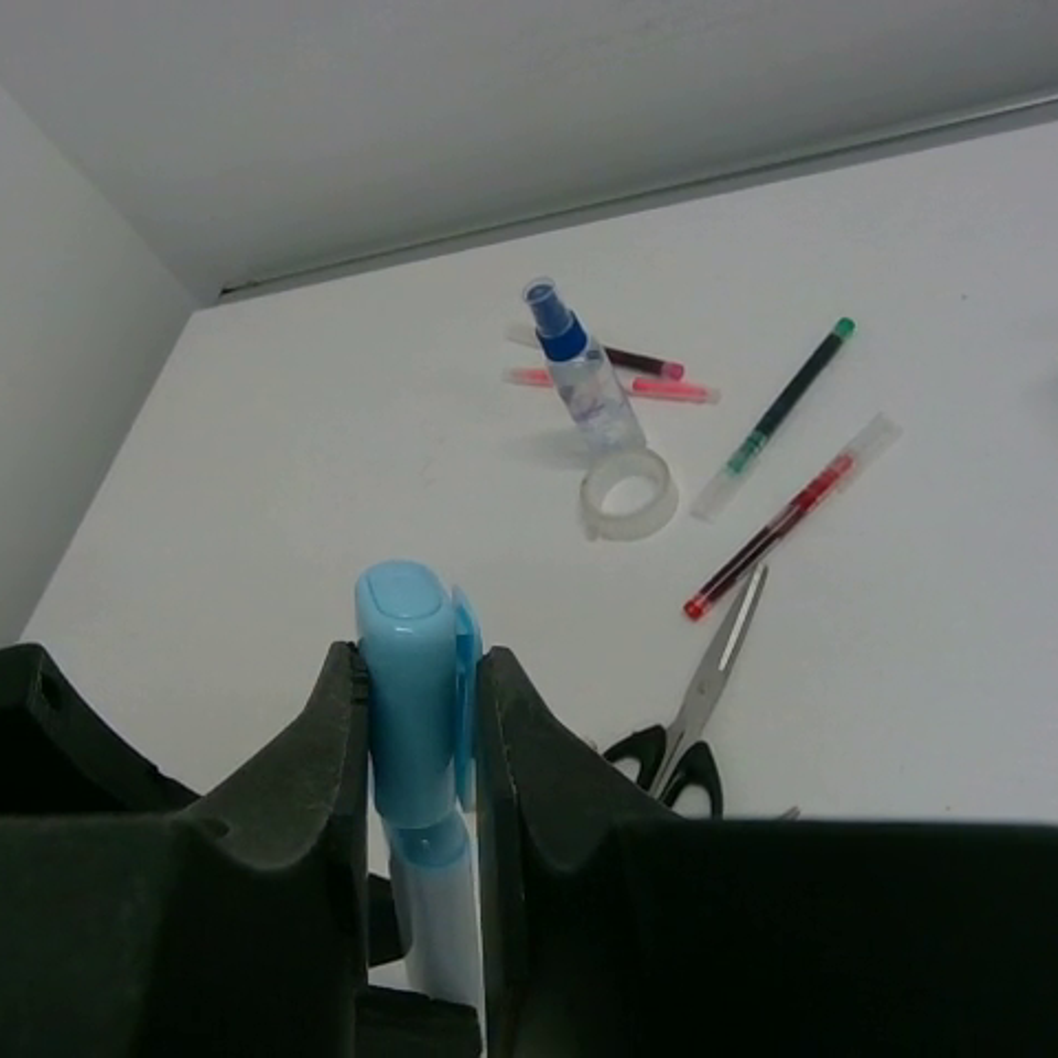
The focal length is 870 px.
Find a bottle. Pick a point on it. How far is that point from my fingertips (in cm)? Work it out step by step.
Where the fingertips would meet: pixel (429, 671), depth ~ 14.9 cm
Bottle: pixel (585, 375), depth ~ 44.2 cm
Forward = object depth - fingertip depth = 44.2 - 14.9 = 29.3 cm
Right of the fingertips ~ 7.6 cm
Down from the fingertips ~ -10.5 cm
Distance = sqrt(forward**2 + right**2 + down**2) = sqrt(29.3**2 + 7.6**2 + (-10.5)**2) = 32.0 cm
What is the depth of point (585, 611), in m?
0.459
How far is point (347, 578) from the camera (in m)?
0.555
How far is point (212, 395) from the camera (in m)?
0.755
